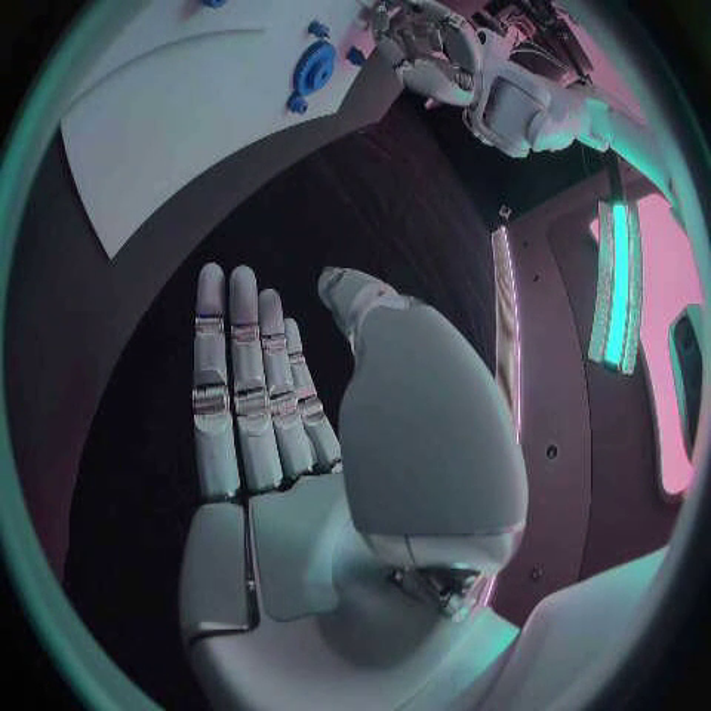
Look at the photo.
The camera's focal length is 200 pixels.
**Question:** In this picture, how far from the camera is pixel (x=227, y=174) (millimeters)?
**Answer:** approx. 172mm

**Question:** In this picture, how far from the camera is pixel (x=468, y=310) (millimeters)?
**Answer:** approx. 1229mm

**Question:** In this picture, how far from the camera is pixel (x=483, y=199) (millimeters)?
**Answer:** approx. 2049mm

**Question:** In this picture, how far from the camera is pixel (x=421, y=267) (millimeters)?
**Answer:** approx. 987mm

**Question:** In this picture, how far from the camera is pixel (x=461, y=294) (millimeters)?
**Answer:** approx. 1205mm

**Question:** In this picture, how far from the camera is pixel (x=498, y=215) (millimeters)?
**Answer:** approx. 2085mm

